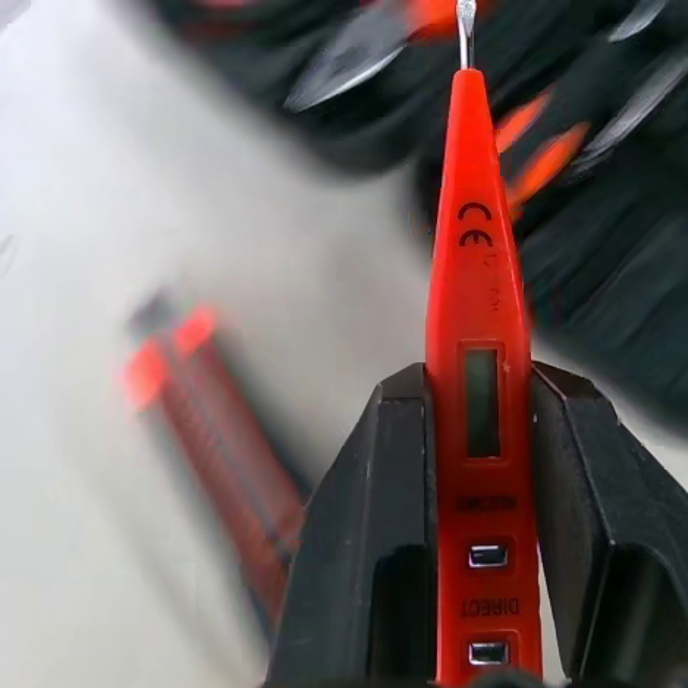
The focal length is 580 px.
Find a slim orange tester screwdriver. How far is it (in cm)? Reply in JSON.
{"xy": [470, 280], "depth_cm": 8.8}
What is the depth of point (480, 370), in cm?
8.6
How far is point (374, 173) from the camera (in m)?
0.200
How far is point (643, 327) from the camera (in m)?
0.170
